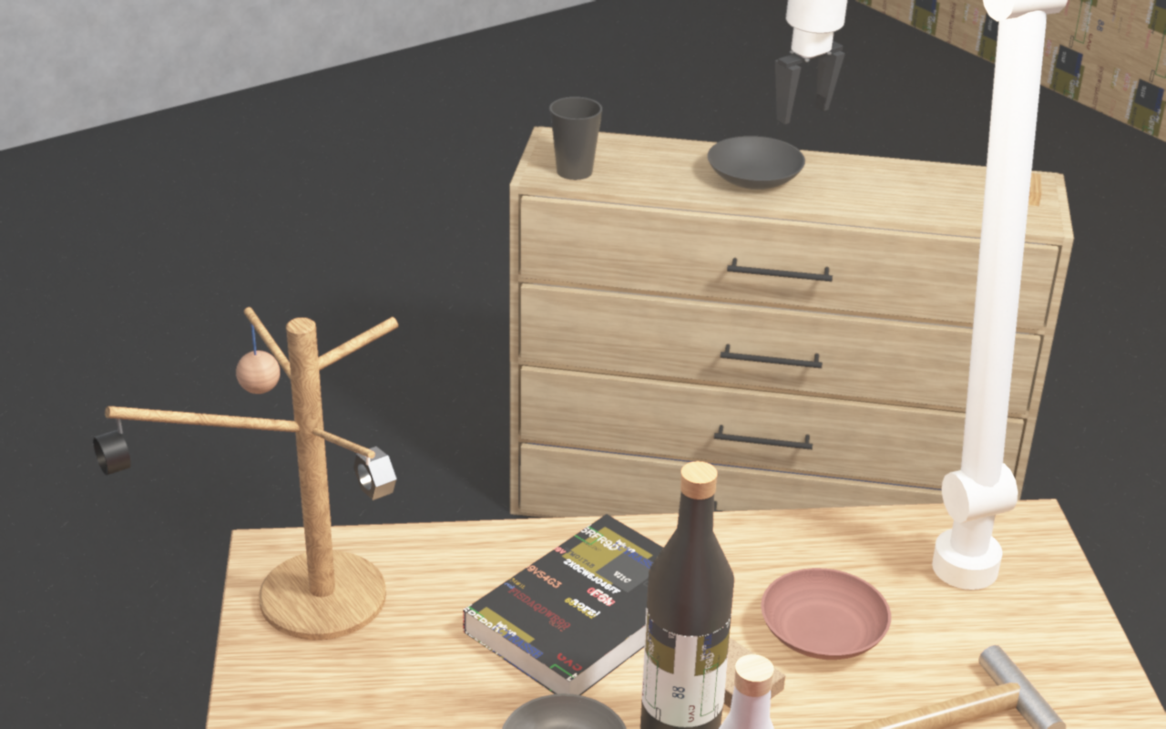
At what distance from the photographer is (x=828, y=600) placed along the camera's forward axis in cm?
175.2

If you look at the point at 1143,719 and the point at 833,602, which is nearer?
the point at 1143,719

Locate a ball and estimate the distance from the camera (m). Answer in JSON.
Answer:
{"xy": [258, 372], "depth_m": 1.691}

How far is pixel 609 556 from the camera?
1768 millimetres

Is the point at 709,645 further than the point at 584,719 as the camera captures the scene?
No

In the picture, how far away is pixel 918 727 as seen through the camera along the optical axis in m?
1.59

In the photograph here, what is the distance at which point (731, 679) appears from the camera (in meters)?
1.64

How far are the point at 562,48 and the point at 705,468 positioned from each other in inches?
142.45

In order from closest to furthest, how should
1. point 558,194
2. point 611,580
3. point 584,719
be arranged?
point 584,719 → point 611,580 → point 558,194

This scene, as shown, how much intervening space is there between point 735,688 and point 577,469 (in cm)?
169.2

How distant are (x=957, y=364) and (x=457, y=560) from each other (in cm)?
125.9

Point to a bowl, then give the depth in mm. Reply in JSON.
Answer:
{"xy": [825, 613], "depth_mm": 1740}

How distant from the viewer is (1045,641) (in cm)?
171.8

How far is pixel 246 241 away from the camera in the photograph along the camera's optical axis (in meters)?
3.95

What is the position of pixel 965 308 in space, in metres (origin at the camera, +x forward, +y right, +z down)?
(2.738, 0.612, -0.090)

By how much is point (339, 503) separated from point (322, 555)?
1.46 metres

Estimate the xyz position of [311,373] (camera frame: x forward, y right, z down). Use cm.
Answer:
(158.2, -25.2, 0.8)

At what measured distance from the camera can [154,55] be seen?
4440 millimetres

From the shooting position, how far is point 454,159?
14.171 ft
